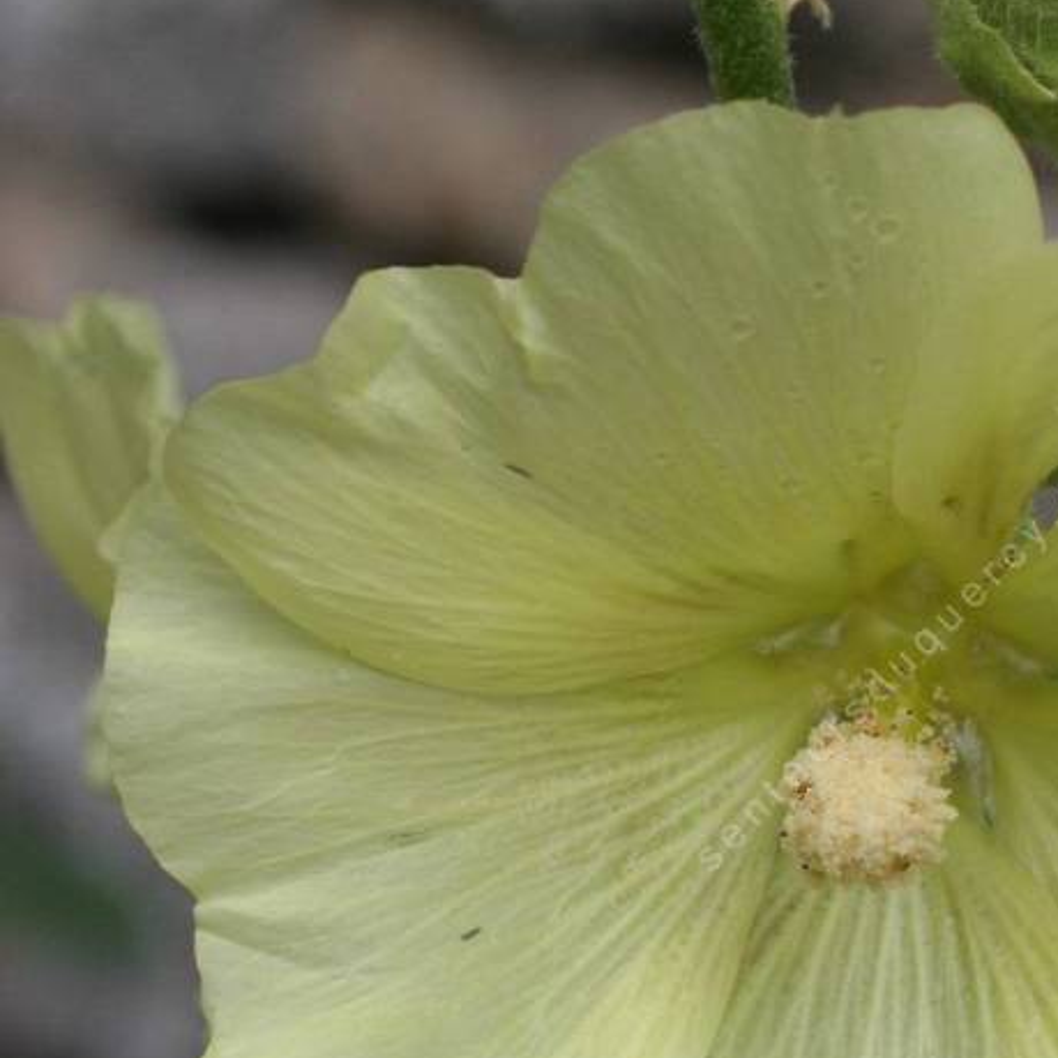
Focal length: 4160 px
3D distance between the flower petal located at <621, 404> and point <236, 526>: 2.0 cm
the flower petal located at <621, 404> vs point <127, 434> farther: point <127, 434>
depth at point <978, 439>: 21.5 cm
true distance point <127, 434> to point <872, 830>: 5.5 cm
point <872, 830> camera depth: 22.0 cm
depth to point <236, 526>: 21.0 cm
